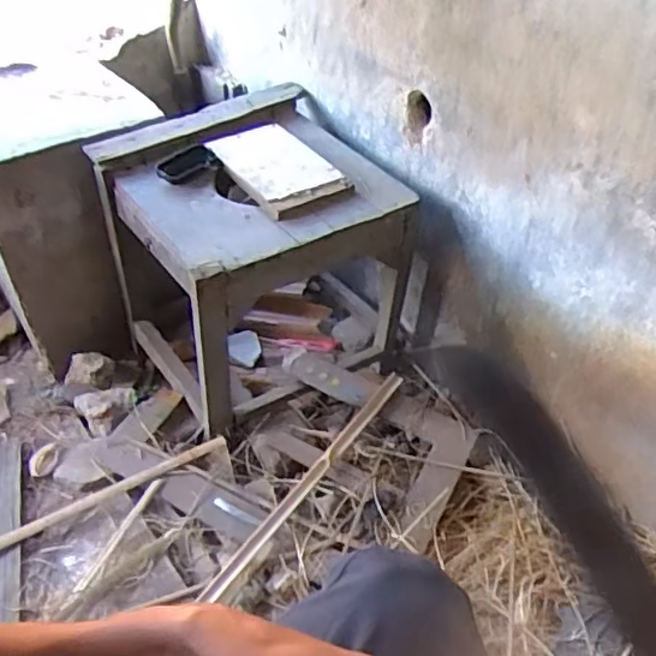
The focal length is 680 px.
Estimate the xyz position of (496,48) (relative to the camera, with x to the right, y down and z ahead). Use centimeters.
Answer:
(25.1, -41.5, 101.6)

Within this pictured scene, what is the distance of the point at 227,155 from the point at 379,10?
366 millimetres

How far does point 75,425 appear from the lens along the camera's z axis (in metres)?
1.327

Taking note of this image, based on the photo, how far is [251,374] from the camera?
4.864ft

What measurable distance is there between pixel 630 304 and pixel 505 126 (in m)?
0.328

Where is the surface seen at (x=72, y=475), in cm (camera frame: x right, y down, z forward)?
(-46.0, 26.5, 123.2)

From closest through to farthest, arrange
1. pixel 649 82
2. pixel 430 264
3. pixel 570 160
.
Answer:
pixel 649 82 < pixel 570 160 < pixel 430 264

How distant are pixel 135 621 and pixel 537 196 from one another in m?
0.869

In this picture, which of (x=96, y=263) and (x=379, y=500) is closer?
(x=379, y=500)

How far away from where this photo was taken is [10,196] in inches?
49.76

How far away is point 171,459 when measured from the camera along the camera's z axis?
4.019 feet

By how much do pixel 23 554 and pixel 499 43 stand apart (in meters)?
1.092

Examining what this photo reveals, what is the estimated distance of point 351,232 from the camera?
3.643 feet

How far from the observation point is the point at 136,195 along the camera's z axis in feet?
3.758

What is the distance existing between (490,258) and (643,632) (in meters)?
0.946

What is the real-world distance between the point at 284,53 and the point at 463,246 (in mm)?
575

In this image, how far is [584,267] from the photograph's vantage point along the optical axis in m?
1.042

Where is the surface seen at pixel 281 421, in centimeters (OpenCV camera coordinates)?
(-9.2, 18.5, 135.9)

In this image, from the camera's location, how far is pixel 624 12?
83.1cm

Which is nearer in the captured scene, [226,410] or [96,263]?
[226,410]

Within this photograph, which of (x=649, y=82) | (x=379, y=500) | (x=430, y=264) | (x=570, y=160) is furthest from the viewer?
(x=430, y=264)

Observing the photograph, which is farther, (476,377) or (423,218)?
(476,377)

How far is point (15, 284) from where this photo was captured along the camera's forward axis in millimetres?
1388
